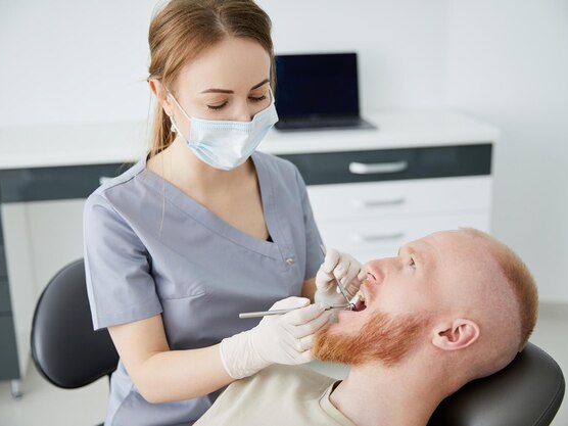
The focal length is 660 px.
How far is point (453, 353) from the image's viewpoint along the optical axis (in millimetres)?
1080

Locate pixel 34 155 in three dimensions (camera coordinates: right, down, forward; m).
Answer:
(-0.82, -0.19, 2.16)

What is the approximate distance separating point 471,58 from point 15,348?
2113mm

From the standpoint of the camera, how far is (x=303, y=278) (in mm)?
1443

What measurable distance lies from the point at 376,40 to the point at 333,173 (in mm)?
735

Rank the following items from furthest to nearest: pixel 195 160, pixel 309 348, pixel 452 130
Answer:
pixel 452 130 → pixel 195 160 → pixel 309 348

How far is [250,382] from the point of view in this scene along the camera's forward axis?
1.22 m

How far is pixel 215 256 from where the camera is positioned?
4.19ft

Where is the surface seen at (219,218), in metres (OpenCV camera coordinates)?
(-0.13, 0.01, 1.30)

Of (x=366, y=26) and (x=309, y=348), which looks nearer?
(x=309, y=348)

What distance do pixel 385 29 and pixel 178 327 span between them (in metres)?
1.89

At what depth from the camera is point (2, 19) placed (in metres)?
2.50

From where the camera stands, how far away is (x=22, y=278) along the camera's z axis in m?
2.52

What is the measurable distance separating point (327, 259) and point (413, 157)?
47.9 inches

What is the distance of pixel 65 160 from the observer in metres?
2.18

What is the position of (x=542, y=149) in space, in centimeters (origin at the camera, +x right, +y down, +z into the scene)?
(110, -27, 281)

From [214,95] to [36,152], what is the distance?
48.0 inches

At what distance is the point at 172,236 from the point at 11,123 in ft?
5.47

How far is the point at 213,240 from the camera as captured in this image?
1.28 meters

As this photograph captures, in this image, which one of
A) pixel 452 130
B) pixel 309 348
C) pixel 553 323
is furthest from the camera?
pixel 553 323

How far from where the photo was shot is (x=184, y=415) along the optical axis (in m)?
1.25

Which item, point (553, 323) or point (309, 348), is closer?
point (309, 348)

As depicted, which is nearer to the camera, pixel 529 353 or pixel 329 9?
pixel 529 353
